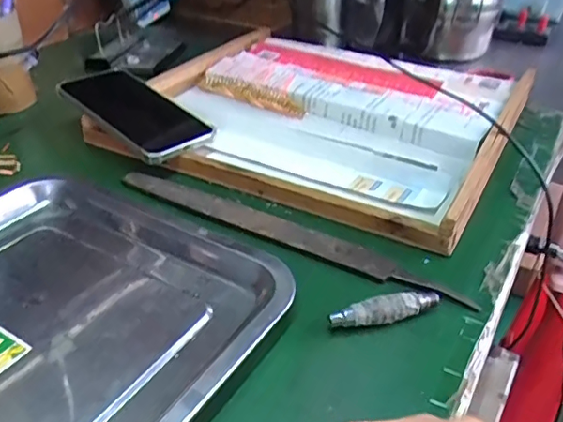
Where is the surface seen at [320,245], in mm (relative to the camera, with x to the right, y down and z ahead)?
(28, 25, 386)

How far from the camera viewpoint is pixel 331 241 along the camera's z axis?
388 mm

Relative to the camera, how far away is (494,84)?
0.612 m

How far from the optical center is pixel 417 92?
0.585 metres

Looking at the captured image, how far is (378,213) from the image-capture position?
1.323 feet

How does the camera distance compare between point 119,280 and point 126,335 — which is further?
point 119,280

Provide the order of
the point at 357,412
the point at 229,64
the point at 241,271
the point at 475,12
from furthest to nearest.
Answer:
1. the point at 475,12
2. the point at 229,64
3. the point at 241,271
4. the point at 357,412

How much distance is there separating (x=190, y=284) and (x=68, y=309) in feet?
0.253

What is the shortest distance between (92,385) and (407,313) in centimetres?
18.7

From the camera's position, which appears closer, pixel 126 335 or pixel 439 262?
pixel 126 335

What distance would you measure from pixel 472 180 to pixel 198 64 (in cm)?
39.0

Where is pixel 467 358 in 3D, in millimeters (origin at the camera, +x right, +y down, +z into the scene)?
(109, 86, 310)

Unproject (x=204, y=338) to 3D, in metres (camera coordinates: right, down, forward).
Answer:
(-0.047, 0.077, 0.321)

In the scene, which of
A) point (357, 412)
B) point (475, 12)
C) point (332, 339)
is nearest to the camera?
point (357, 412)

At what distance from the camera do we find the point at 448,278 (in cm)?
36.5

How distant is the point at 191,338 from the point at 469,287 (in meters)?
0.188

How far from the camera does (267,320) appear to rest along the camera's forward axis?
307 millimetres

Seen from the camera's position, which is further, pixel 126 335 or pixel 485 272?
pixel 485 272

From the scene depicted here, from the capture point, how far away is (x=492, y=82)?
617 millimetres

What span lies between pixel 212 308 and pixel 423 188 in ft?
0.694

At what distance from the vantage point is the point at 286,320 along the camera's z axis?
32.6 centimetres

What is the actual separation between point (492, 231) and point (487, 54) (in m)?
0.765

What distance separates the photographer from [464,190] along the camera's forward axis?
1.312ft
